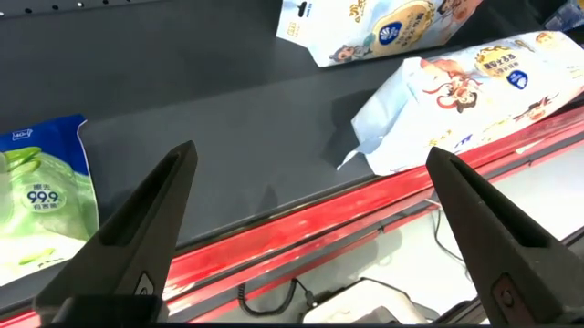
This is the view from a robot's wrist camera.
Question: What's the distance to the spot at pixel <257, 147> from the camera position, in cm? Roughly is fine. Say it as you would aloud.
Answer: Thirty centimetres

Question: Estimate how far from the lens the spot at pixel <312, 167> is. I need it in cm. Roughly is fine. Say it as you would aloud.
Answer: Thirty centimetres

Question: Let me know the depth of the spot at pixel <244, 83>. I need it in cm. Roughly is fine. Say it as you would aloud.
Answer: Thirty-two centimetres

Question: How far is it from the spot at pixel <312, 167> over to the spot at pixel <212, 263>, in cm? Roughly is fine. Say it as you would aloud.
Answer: Thirteen centimetres

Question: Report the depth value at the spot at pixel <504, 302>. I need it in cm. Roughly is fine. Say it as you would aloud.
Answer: Eight centimetres

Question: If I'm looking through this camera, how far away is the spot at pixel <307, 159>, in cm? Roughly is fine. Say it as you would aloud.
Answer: Thirty centimetres

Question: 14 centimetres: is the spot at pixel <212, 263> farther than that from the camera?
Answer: Yes

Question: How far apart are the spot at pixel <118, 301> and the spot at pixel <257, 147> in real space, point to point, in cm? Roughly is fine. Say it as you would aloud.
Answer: Twenty-four centimetres

